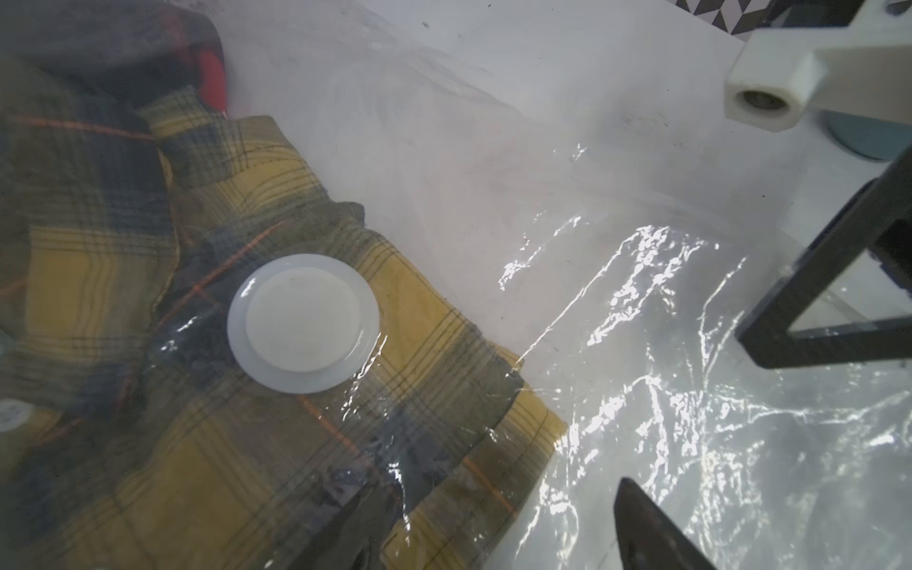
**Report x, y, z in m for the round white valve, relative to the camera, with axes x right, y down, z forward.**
(-0.074, 0.011, 0.140)

